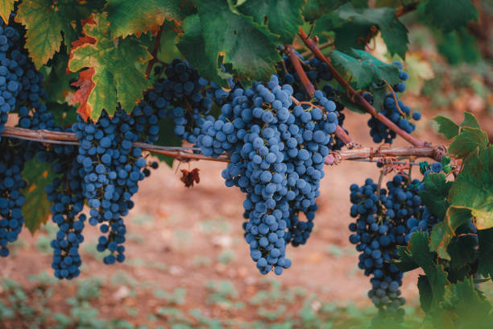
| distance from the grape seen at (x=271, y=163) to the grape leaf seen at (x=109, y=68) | 22.9 cm |
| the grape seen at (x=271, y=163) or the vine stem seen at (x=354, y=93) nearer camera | the grape |
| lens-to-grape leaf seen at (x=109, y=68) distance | 79.1 cm |
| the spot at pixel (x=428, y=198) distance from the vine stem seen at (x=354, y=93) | 18.0 cm |
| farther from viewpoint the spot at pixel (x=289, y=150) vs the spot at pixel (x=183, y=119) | the spot at pixel (x=183, y=119) |
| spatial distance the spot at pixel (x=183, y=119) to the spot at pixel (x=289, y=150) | 17.5 cm |
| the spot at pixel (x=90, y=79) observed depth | 78.8 cm |
